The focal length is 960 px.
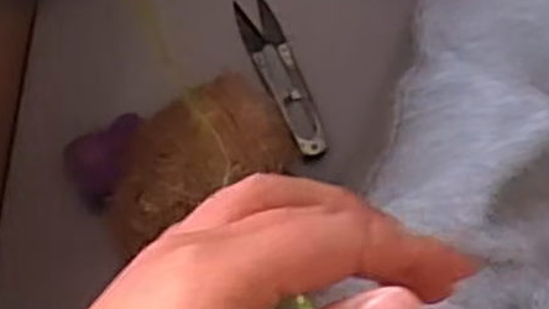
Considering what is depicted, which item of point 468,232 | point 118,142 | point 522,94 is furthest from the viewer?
point 118,142

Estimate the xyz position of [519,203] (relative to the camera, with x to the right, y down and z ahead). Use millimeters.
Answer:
(97, 19, 378)

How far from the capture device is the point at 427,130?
0.42 metres

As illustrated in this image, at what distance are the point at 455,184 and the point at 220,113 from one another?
0.395 ft

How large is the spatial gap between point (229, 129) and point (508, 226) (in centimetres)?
13.6

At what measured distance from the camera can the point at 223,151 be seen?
1.410 feet

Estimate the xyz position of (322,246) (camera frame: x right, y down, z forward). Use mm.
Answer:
(11, 22, 231)

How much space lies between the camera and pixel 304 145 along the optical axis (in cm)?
51.4

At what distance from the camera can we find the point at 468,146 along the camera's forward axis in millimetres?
400

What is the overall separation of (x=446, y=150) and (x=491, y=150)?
0.074 feet

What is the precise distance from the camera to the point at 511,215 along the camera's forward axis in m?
0.38

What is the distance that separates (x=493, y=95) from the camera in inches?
16.17

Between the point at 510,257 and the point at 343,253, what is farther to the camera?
the point at 510,257

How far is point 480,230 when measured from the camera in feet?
1.21

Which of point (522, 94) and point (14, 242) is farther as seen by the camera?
point (14, 242)

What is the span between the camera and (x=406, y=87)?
450 mm

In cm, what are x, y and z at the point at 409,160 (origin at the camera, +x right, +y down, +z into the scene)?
(5.9, 0.2, 41.8)

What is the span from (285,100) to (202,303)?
317 mm

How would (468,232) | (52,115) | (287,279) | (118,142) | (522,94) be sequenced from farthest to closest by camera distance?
(52,115) → (118,142) → (522,94) → (468,232) → (287,279)

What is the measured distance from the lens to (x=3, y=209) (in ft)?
1.68

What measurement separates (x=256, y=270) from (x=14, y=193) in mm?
326

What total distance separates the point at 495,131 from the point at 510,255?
0.05 meters
